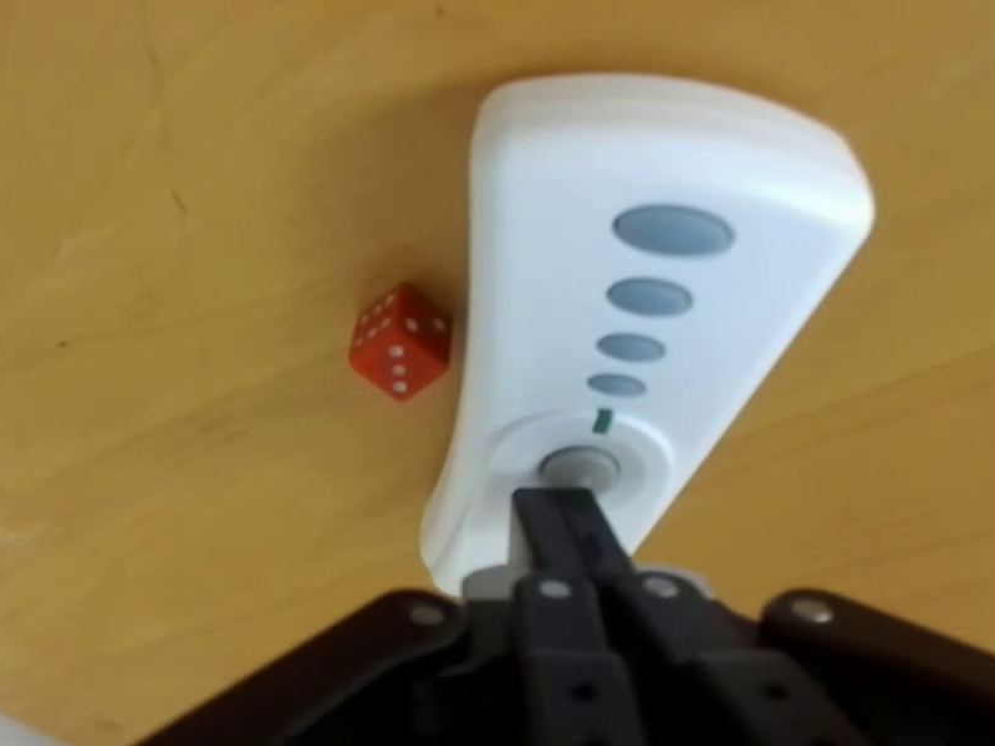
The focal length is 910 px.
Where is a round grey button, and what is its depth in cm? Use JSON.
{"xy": [685, 231], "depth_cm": 13.5}
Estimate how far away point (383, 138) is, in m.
0.16
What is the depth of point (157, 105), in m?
0.16
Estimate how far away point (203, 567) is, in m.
0.28
